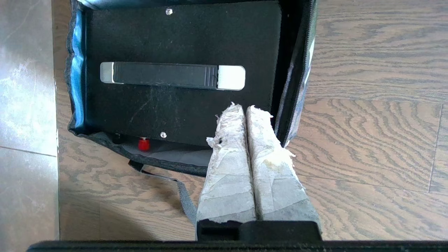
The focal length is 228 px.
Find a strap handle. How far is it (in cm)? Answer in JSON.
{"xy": [165, 74], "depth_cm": 25.4}
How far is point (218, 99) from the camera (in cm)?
25.5
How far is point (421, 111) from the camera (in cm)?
32.0
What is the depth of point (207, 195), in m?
0.076
